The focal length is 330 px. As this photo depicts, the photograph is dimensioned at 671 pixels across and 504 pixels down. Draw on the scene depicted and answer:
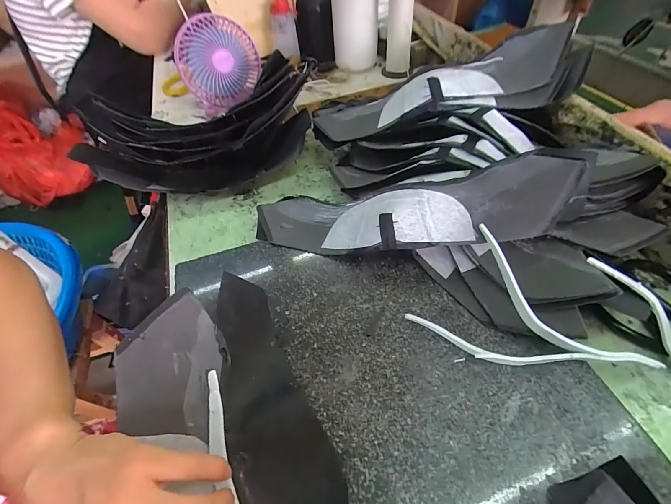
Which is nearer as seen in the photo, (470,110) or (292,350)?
(292,350)

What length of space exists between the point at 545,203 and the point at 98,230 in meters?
1.83

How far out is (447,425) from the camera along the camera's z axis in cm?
25.4

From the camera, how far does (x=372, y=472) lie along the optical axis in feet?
0.78

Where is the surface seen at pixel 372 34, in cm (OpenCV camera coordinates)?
(8.9, -53.0, 80.5)

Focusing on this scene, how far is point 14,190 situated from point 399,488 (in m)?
2.10

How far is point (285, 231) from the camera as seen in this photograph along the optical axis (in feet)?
1.27

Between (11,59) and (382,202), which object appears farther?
(11,59)

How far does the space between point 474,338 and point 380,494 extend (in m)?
0.15

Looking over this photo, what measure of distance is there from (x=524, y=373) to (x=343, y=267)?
18.9cm

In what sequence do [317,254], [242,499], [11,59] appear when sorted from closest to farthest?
1. [242,499]
2. [317,254]
3. [11,59]

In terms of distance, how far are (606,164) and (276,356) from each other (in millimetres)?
371

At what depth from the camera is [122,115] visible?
463 millimetres

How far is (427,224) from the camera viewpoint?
0.33m

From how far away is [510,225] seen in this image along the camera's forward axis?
1.029 feet

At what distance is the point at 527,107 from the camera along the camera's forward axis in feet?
1.34

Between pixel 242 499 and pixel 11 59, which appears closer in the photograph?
pixel 242 499

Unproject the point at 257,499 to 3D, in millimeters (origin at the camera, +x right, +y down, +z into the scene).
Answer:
(-54, 171, 229)

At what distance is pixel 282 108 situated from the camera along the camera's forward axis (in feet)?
1.54

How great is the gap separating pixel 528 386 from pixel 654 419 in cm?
11.0

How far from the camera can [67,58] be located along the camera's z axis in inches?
31.04

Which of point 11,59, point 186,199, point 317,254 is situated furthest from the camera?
point 11,59

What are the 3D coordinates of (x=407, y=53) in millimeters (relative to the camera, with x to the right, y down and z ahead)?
(135, -369, 616)
